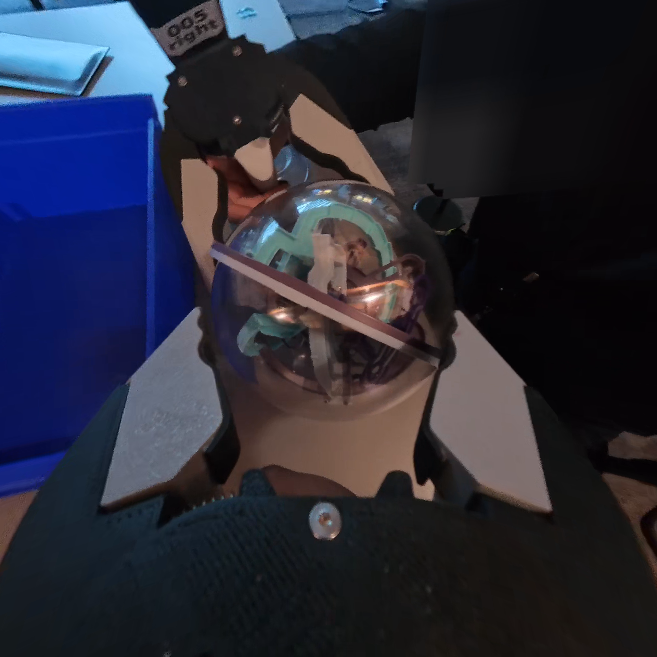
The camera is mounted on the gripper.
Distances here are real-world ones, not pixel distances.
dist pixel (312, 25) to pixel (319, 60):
2.387 m
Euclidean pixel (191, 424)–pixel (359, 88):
0.400 m
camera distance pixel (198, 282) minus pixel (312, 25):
-1.595 m
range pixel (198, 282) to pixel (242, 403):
0.135 m
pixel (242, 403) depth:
0.246 m
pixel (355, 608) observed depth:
0.040 m
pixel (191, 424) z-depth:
0.071 m
